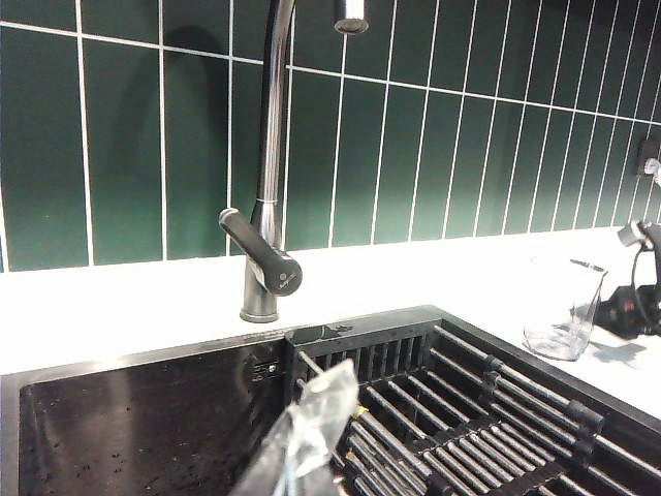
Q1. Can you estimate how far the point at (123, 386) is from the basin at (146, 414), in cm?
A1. approx 3.8 centimeters

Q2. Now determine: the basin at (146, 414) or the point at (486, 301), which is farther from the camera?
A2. That's the point at (486, 301).

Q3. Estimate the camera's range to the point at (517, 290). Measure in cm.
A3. Close to 75.5 centimeters.

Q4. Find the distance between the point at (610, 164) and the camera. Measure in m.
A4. 1.031 meters or so.

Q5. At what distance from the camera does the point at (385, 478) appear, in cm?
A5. It's about 37.9 centimeters away.

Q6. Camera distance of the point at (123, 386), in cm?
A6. About 42.3 centimeters.

